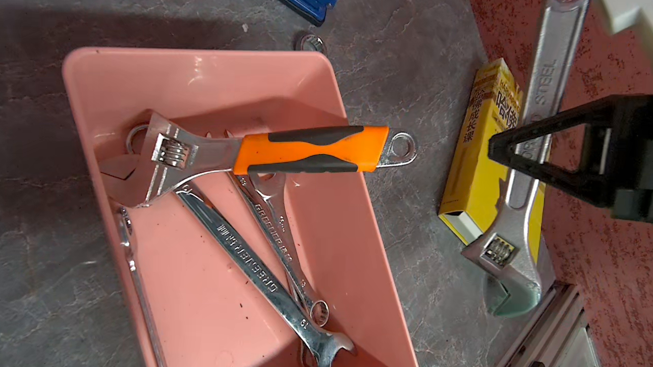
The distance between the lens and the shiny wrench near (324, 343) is 0.261 meters.
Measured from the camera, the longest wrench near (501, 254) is 0.284 meters away.
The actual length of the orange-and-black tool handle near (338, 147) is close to 0.093 meters.
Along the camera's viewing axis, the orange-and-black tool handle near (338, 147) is 0.221 meters out.
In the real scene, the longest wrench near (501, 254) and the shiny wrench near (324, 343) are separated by 0.160 meters, point to point.
